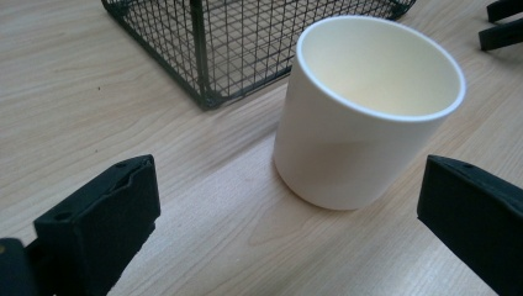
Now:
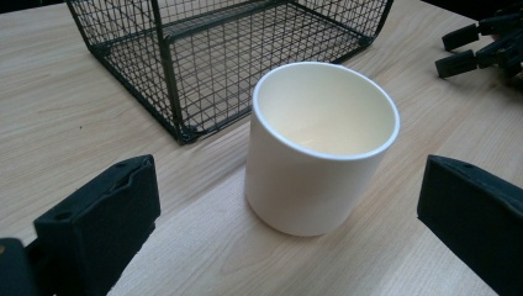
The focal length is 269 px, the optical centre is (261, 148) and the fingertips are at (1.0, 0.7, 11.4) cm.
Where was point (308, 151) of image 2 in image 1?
[363, 109]
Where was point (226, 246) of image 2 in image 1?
[253, 216]
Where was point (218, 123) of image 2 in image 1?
[244, 89]
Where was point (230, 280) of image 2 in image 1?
[258, 251]
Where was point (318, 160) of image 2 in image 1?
[373, 121]
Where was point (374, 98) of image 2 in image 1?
[434, 59]
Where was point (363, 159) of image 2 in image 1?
[425, 122]
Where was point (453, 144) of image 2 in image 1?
[496, 122]
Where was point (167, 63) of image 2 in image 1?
[197, 19]
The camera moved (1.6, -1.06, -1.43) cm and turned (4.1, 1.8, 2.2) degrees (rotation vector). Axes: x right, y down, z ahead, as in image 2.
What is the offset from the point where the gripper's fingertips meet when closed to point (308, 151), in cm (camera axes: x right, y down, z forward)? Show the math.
Match in image 1: (363, 109)
Lens distortion: small
With the camera's turn undone = (363, 109) rotated by (-4.1, -1.8, -2.2) degrees = (351, 125)
Parallax in x = 351 - 308 = 43 px
Pixels from centre = 351 - 261 = 90 px
Depth = (focal length * move right - pixels from centre * move ahead) / parallax = (269 * 1.6 - 90 * (-1.43)) / 43 = (430.4 - (-128.7)) / 43 = 559.1 / 43 = 13.0 cm
Right of the camera = (x - centre x) * depth / focal length = (308 - 261) * 13.0 / 269 = 2.3 cm
Down from the camera = (y - centre y) * depth / focal length = (151 - 148) * 13.0 / 269 = 0.1 cm
From the fingertips = (right, down, depth) - fingertips = (2.3, 0.1, 13.0) - (1.0, 0.7, 11.4) = (1.3, -0.6, 1.6) cm
If I closed now, would that point be between the fingertips? no
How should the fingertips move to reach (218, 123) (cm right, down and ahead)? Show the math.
Match in image 1: (244, 89)
Lens distortion: small
With the camera's turn undone = (244, 89) rotated by (-4.1, -1.8, -2.2) degrees = (234, 110)
Parallax in x = 234 - 218 = 16 px
Pixels from centre = 234 - 261 = -27 px
Depth = (focal length * move right - pixels from centre * move ahead) / parallax = (269 * 1.6 - (-27) * (-1.43)) / 16 = (430.4 - 38.61) / 16 = 391.79 / 16 = 24.5 cm
Right of the camera = (x - centre x) * depth / focal length = (218 - 261) * 24.5 / 269 = -3.9 cm
Down from the camera = (y - centre y) * depth / focal length = (123 - 148) * 24.5 / 269 = -2.3 cm
From the fingertips = (right, down, depth) - fingertips = (-3.9, -2.3, 24.5) - (1.0, 0.7, 11.4) = (-4.9, -3.0, 13.1) cm
If I closed now, would that point be between the fingertips? no
